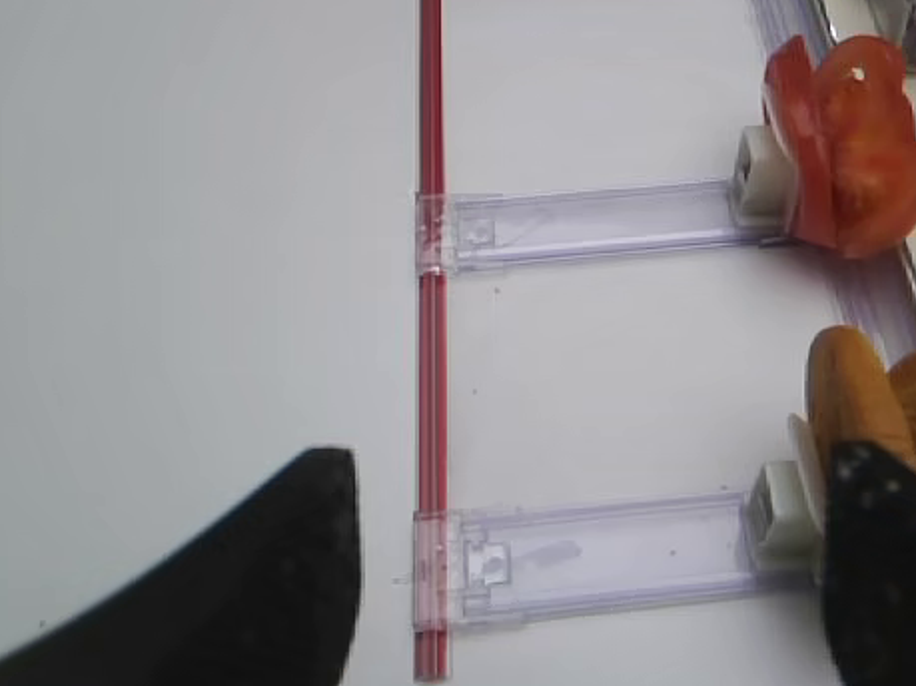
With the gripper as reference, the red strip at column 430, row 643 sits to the left.
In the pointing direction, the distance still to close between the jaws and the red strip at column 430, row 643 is 152 millimeters.
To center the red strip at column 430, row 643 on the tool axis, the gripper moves 50 millimeters to the left and 153 millimeters down.
